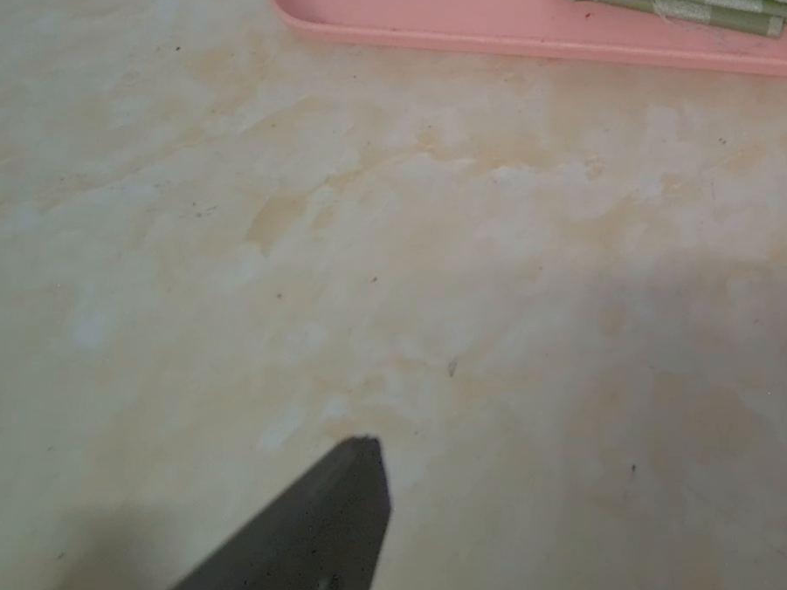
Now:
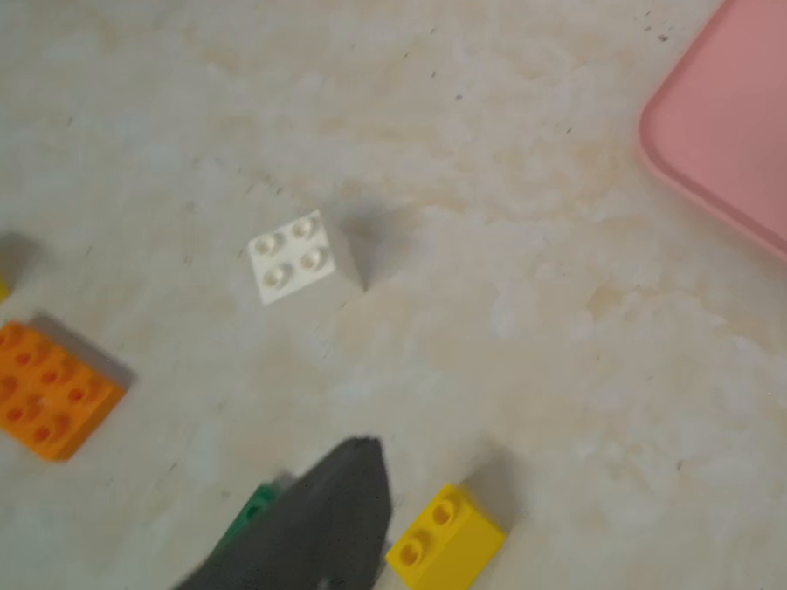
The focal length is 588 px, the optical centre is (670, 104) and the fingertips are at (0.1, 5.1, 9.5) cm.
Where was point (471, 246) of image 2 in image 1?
[18, 251]
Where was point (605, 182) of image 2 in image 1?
[249, 82]
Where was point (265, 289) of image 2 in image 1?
out of view
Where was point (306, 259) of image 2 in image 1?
out of view
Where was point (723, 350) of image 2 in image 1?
[480, 193]
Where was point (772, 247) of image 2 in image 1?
[513, 50]
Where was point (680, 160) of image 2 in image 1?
[353, 14]
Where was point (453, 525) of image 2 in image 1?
out of view
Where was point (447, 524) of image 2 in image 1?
out of view
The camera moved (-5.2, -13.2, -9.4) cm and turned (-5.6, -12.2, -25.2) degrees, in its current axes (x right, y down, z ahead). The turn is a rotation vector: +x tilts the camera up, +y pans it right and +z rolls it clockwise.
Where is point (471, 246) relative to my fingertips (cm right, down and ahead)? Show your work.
In image 1: (18, 251)
Lens distortion: small
Without the rotation = (18, 251) rotated by (5.6, 12.2, 25.2) degrees = (254, -43)
Disparity in y = -43 - 246 = -289 px
Pixels from centre = -43 - 104 = -147 px
Depth = (focal length × move down - pixels from centre × move ahead) / disparity = (588 × (-13.2) - (-147) × (-9.4)) / (-289) = (-7761.6 - 1381.8) / (-289) = -9143.4 / (-289) = 31.6 cm
Right of the camera ≈ -10.7 cm
Down from the camera ≈ 7.1 cm
Offset = (right, down, depth) - fingertips = (-10.7, 7.1, 31.6) - (0.1, 5.1, 9.5) = (-10.8, 2.0, 22.1) cm
Between the fingers? no
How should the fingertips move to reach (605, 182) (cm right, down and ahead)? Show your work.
In image 1: (249, 82)
Lens distortion: small
Without the rotation = (249, 82) rotated by (5.6, 12.2, 25.2) degrees = (461, -105)
Disparity in y = -105 - 182 = -287 px
Pixels from centre = -105 - 104 = -209 px
Depth = (focal length × move down - pixels from centre × move ahead) / disparity = (588 × (-13.2) - (-209) × (-9.4)) / (-287) = (-7761.6 - 1964.6) / (-287) = -9726.2 / (-287) = 33.9 cm
Right of the camera ≈ -3.7 cm
Down from the camera ≈ 4.2 cm
Offset = (right, down, depth) - fingertips = (-3.7, 4.2, 33.9) - (0.1, 5.1, 9.5) = (-3.8, -0.9, 24.4) cm
Between the fingers? no
